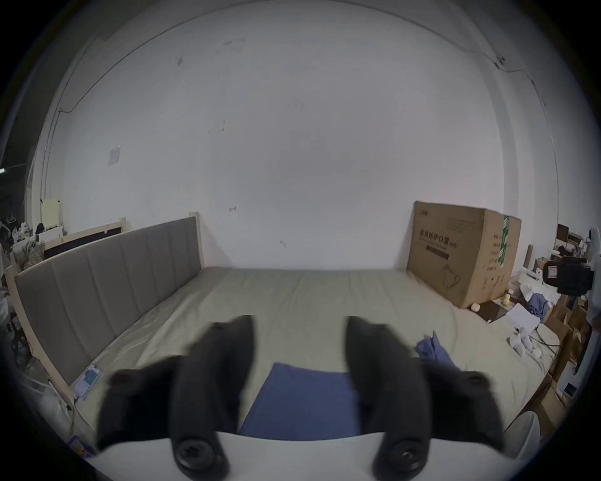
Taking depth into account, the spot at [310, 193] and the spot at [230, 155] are 57 cm apart.
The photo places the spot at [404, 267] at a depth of 118 cm.
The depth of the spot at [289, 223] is 111 cm.
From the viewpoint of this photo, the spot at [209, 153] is 100 cm away.
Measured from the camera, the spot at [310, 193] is 107 cm away.
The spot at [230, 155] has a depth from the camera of 101 cm.
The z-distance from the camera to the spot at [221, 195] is 106 cm.
